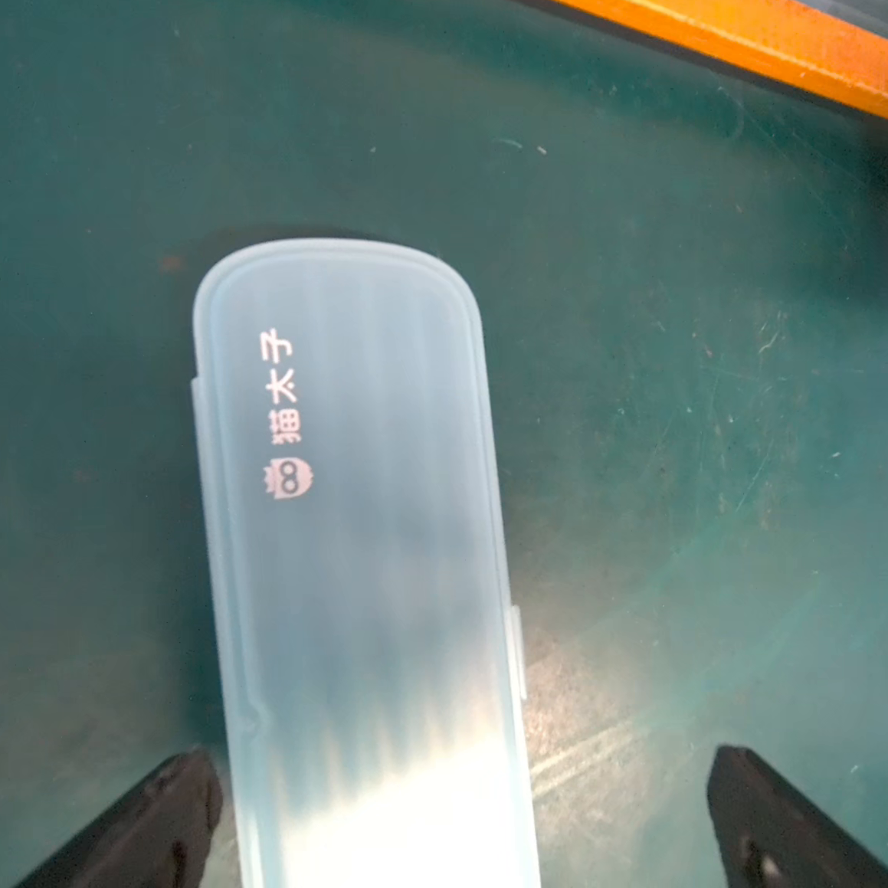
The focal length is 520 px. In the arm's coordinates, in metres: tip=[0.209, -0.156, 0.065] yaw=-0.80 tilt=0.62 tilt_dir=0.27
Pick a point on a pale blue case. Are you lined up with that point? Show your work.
Pale blue case: at (360, 525)
Going straight down, the gripper lands at: (414, 669)
Error right in the image ≈ -0.014 m
Error up in the image ≈ 0.036 m
Image right, in the arm's axes = (cos(yaw), sin(yaw)) = (cos(-0.80), sin(-0.80)) = (0.697, -0.717)
Image up, in the arm's axes = (-sin(yaw), cos(yaw)) = (0.717, 0.697)
Move = error right * image right + error up * image up = -0.014 * (0.697, -0.717) + 0.036 * (0.717, 0.697) = (0.016, 0.035) m
New position = tip + move = (0.209, -0.156) + (0.016, 0.035) = (0.225, -0.121) m
Distance to move = sqrt(0.016^2 + 0.035^2) = 0.038 m
Lined up (within 0.02 m)? 0.038 >= 0.02, so no
